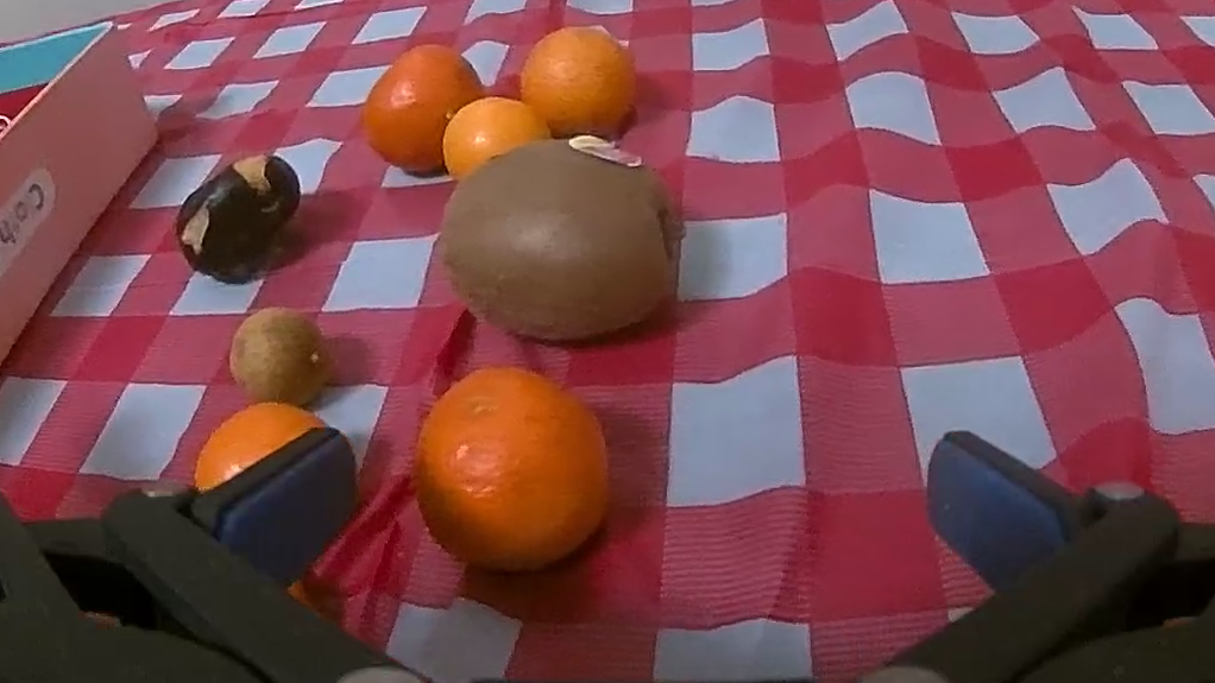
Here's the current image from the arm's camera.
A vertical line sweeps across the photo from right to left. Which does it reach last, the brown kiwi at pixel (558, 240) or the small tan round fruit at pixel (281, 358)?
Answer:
The small tan round fruit.
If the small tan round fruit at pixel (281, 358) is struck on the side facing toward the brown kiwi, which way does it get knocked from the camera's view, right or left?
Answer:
Left.
